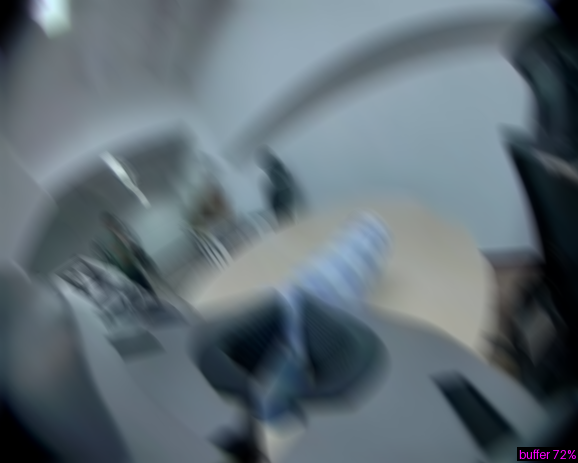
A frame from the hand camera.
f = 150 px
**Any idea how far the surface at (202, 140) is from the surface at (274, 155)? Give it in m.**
1.21 meters

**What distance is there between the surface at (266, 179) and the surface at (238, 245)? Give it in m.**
0.99 meters

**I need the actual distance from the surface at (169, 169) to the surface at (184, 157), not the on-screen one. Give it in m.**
2.07 meters

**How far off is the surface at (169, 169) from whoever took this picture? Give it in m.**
3.87 meters

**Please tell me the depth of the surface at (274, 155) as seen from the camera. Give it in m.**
1.08 meters

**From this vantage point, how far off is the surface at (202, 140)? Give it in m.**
1.51 meters

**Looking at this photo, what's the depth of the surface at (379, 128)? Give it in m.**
0.68 meters

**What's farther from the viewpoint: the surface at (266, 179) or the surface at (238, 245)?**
The surface at (266, 179)

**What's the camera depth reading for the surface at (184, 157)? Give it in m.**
2.66 meters

